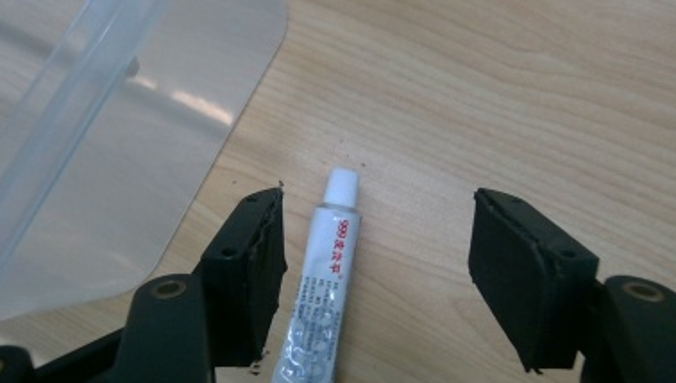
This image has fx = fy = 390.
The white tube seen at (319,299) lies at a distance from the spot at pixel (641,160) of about 16.5 centimeters.
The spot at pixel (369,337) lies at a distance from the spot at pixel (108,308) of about 11.9 centimeters.
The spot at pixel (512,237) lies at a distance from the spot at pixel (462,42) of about 14.3 centimeters.
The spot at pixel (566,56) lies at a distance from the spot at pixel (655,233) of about 9.4 centimeters.
